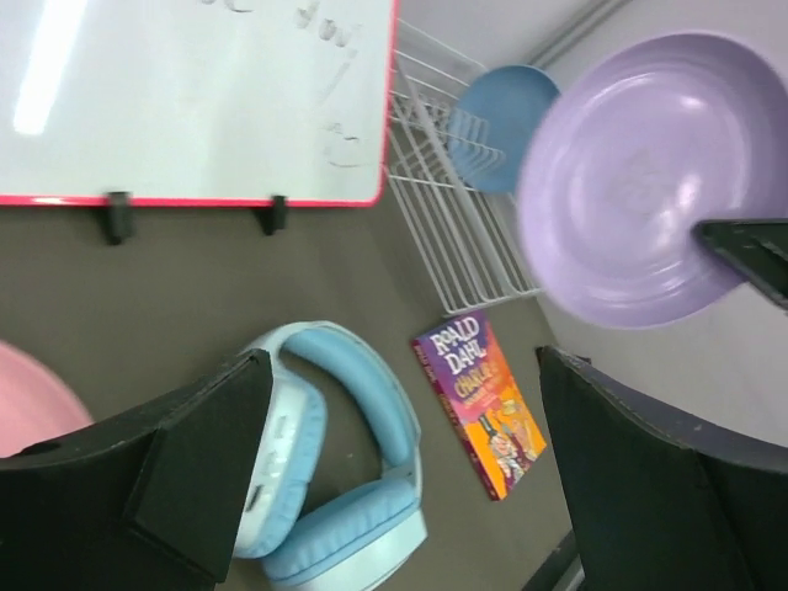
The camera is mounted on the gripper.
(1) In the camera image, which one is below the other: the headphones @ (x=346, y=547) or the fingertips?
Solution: the headphones @ (x=346, y=547)
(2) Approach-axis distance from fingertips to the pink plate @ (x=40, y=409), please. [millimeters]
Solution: 35mm
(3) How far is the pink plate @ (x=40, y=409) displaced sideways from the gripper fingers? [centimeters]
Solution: 19.6cm left
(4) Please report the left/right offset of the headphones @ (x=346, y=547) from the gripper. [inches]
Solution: 1.3in left
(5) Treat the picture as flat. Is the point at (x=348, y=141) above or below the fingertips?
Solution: above
